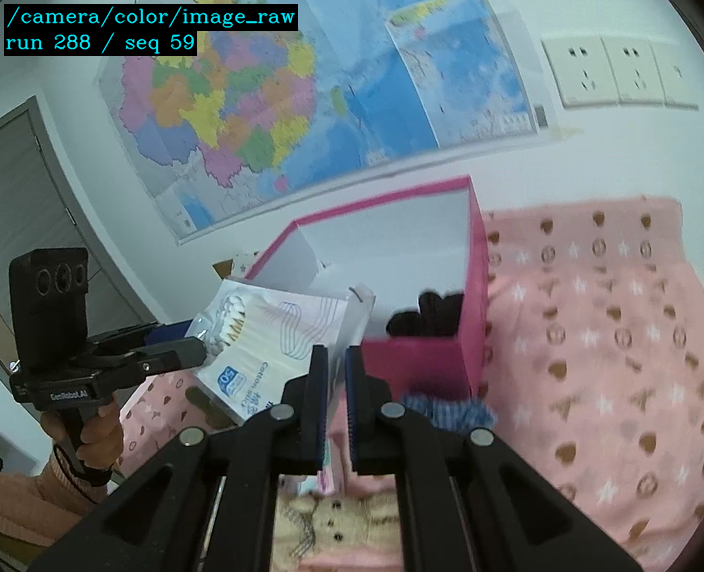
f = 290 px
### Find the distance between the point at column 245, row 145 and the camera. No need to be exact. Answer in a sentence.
In camera coordinates, the point at column 245, row 145 has a depth of 45 cm.

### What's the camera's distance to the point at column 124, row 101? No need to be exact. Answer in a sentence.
The distance from the camera to the point at column 124, row 101 is 47 cm.

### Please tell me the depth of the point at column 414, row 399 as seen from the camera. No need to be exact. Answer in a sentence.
The range from the camera to the point at column 414, row 399 is 20 cm.

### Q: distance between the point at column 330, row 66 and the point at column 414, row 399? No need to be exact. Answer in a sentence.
The 3D distance between the point at column 330, row 66 and the point at column 414, row 399 comes to 40 cm.

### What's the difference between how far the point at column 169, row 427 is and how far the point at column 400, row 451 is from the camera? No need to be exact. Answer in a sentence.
The distance from the camera to the point at column 169, row 427 exceeds that to the point at column 400, row 451 by 28 cm.

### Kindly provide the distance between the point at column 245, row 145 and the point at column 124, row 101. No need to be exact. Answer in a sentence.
The 3D distance between the point at column 245, row 145 and the point at column 124, row 101 comes to 47 cm.

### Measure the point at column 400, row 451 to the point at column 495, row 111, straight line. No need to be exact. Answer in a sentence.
In the real scene, the point at column 400, row 451 and the point at column 495, row 111 are separated by 36 cm, point to point.

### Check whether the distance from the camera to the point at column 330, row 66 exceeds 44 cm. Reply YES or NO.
NO.

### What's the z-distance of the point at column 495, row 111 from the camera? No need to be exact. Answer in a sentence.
The point at column 495, row 111 has a depth from the camera of 27 cm.

